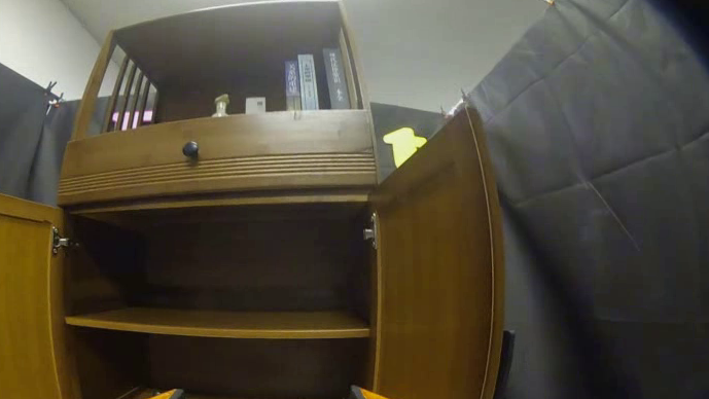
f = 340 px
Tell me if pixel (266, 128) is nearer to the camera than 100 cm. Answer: yes
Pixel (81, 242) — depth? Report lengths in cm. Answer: Looks like 44.5 cm.
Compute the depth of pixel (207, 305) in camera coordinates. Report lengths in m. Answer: That's 0.700 m.
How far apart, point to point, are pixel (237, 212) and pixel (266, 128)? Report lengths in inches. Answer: Roughly 6.3 in.
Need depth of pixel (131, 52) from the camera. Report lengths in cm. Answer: 66.9 cm from the camera.
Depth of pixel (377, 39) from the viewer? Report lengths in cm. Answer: Roughly 180.8 cm.
